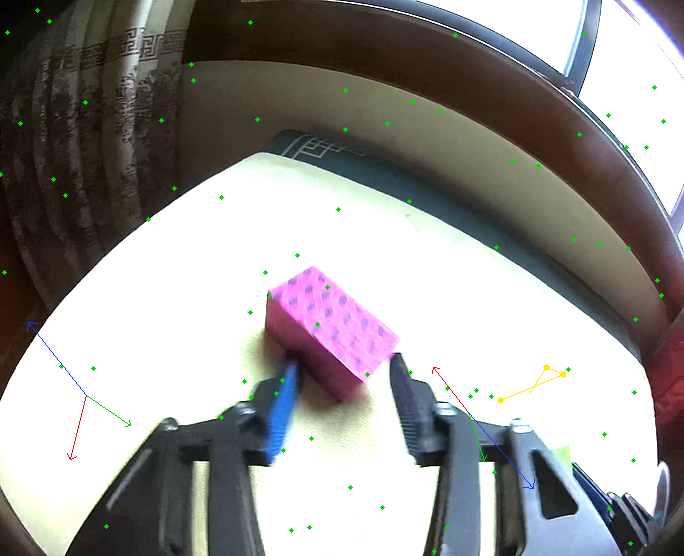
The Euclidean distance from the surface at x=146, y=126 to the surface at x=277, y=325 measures 45.1cm.
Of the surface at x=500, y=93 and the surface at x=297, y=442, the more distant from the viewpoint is the surface at x=500, y=93.
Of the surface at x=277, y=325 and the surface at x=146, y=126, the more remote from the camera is the surface at x=146, y=126.
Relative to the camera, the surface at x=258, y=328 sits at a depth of 13.0cm.
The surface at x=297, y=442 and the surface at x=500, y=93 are 38.6cm apart.
